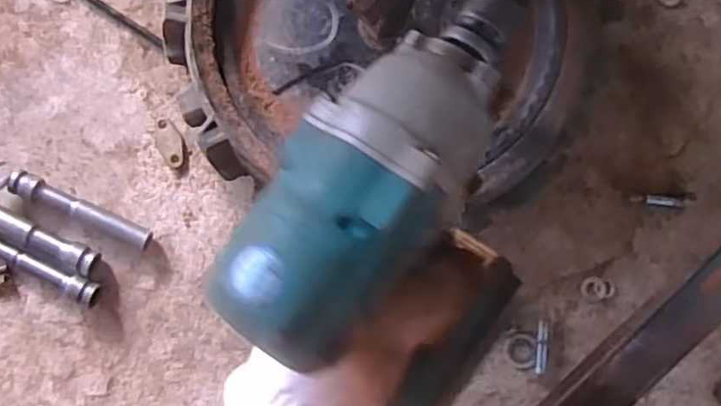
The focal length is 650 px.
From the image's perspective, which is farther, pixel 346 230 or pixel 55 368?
pixel 55 368

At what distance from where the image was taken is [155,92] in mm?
555

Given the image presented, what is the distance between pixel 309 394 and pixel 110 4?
422mm

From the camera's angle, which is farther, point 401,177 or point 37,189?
point 37,189

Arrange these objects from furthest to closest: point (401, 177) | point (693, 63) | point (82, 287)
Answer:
1. point (693, 63)
2. point (82, 287)
3. point (401, 177)

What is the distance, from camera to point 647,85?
1.927ft

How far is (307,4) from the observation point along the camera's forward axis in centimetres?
52.5

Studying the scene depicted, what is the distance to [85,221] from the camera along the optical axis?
1.752 feet

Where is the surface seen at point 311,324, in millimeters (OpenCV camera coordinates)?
(-18, 42, 225)

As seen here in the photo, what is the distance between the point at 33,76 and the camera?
1.798 feet

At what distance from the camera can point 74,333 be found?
54.1cm

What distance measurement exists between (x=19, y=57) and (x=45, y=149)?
8.7cm

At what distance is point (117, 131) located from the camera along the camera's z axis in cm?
55.0

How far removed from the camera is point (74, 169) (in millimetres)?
547

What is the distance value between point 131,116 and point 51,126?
72 mm

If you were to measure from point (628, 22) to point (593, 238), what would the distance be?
0.19m

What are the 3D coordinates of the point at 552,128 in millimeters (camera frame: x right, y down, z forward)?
(140, -57, 507)

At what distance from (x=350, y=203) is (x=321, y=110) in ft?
0.13

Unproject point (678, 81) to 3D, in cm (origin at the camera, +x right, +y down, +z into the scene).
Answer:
(26.6, -10.5, 58.9)

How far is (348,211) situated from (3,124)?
0.45 m

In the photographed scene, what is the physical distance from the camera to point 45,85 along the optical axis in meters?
0.55

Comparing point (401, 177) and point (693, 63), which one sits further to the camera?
point (693, 63)

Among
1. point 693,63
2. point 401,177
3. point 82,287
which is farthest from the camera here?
point 693,63
